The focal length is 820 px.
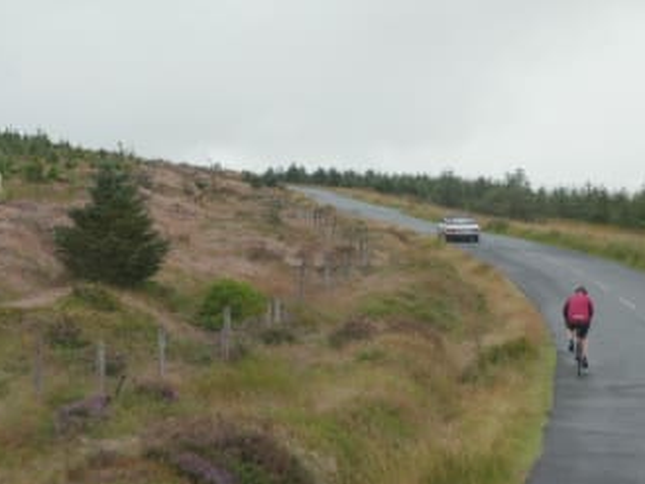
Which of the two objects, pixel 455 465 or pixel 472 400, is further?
pixel 472 400

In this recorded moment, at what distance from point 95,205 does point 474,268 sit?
17572mm

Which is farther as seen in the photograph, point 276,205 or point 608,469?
point 276,205

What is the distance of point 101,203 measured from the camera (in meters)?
23.2

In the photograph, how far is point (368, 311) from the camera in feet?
72.6

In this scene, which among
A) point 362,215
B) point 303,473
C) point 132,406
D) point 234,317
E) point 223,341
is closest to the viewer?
point 303,473

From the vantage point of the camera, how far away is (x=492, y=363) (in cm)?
1812

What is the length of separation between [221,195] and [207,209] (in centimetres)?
793

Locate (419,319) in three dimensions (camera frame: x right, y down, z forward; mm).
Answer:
(2640, 2067, 21967)

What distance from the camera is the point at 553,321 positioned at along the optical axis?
980 inches

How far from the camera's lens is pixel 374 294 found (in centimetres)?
2452

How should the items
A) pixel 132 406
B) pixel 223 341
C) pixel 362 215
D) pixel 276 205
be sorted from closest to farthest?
pixel 132 406, pixel 223 341, pixel 276 205, pixel 362 215

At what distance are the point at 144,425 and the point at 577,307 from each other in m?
10.5

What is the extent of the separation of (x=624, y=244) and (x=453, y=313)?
20120 mm

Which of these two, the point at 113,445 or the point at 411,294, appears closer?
the point at 113,445

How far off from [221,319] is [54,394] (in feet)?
23.0

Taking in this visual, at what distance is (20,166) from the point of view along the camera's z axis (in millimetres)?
44454

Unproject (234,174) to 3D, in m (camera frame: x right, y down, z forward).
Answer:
(-8.27, -6.61, 80.14)

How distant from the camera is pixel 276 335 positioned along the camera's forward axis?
19.1m

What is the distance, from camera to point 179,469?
999 centimetres

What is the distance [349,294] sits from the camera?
25691 mm

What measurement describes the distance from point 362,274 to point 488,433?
1836 centimetres

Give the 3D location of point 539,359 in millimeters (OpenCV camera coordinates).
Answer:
(5286, 2832, 19688)
